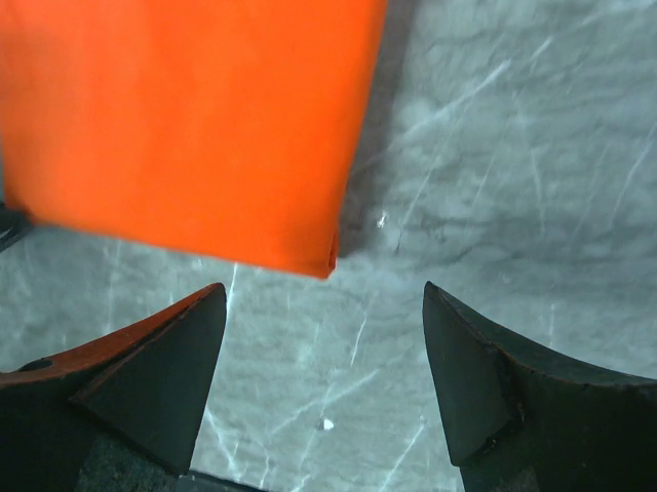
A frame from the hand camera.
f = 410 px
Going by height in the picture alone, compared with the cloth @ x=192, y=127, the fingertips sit lower.
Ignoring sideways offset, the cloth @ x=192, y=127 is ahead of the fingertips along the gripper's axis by 2.5 inches.
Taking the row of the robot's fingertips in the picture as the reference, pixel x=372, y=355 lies below it.
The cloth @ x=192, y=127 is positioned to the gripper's left.
